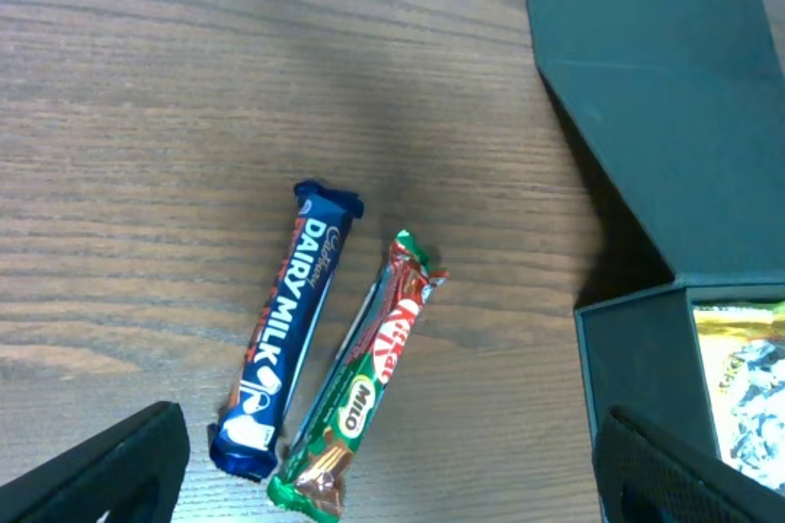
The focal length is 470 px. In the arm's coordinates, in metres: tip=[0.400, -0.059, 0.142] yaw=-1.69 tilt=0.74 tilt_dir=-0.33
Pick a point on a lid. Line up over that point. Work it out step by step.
Lid: pixel (721, 151)
Going straight down, the gripper lands at: (329, 406)
Gap right in the picture: about 0.217 m
Gap up in the picture: about 0.142 m
Picture right, in the arm's axes = (cos(yaw), sin(yaw)) = (cos(-1.69), sin(-1.69)) = (-0.119, -0.993)
Picture up, in the arm's axes = (-sin(yaw), cos(yaw)) = (0.993, -0.119)
Move = gap right * picture right + gap up * picture up = 0.217 * (-0.119, -0.993) + 0.142 * (0.993, -0.119) = (0.115, -0.232) m
Goal = tip + move = (0.400, -0.059) + (0.115, -0.232) = (0.515, -0.291) m
Length of the move = sqrt(0.115^2 + (-0.232)^2) = 0.259 m
Lined up before the move (within 0.02 m)? 0.259 >= 0.02, so no
